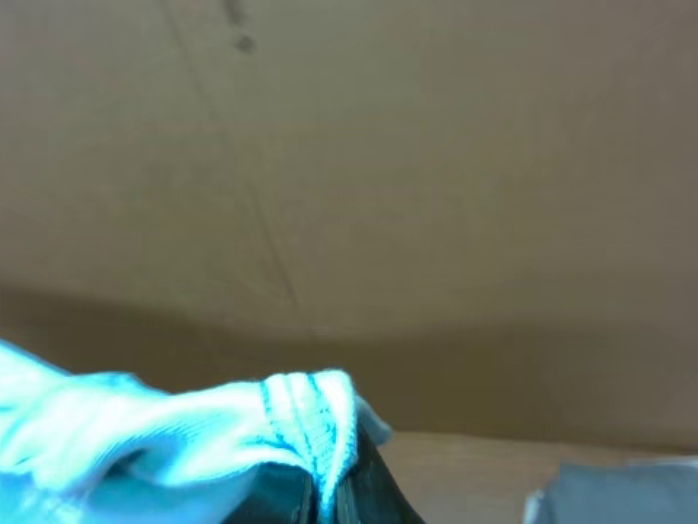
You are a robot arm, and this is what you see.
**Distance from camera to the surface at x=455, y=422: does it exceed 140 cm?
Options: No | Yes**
No

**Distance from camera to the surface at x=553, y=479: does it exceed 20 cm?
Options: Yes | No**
Yes

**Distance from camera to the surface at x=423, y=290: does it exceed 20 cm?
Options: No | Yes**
Yes

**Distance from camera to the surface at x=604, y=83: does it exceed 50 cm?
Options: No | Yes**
No

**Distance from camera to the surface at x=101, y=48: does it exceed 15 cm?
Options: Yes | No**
Yes

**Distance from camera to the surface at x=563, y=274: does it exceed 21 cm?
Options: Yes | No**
Yes

